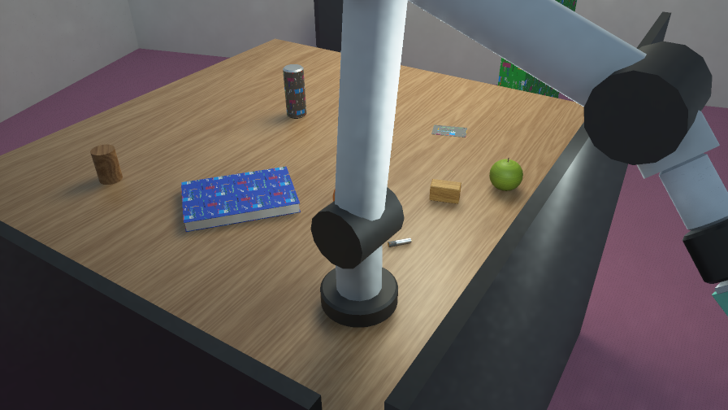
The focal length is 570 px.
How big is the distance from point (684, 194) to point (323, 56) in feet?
4.982

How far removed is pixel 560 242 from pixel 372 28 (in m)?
0.487

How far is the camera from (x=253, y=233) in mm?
1107

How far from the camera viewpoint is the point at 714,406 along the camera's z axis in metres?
1.745

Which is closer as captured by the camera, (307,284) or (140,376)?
(140,376)

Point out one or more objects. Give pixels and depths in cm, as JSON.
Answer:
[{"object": "cylinder", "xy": [106, 164], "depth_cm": 123.6}, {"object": "card", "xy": [449, 131], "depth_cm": 146.0}, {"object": "can", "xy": [294, 91], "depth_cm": 148.4}, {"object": "block", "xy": [445, 191], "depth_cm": 117.6}]

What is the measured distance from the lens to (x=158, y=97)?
65.26 inches

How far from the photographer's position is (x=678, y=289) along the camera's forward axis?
2178 mm

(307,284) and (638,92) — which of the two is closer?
(638,92)

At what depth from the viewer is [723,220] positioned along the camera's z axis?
21.71 inches

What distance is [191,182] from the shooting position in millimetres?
1223

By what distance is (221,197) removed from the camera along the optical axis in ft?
3.853

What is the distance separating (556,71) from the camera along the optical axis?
22.85 inches

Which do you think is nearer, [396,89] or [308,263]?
[396,89]

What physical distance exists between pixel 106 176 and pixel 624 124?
1067 mm

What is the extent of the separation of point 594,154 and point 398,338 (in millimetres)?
448

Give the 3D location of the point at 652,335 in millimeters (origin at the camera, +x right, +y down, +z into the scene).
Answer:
(996, 451, 1985)

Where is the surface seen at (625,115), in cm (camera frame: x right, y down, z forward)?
(25.5, -8.7, 56.1)
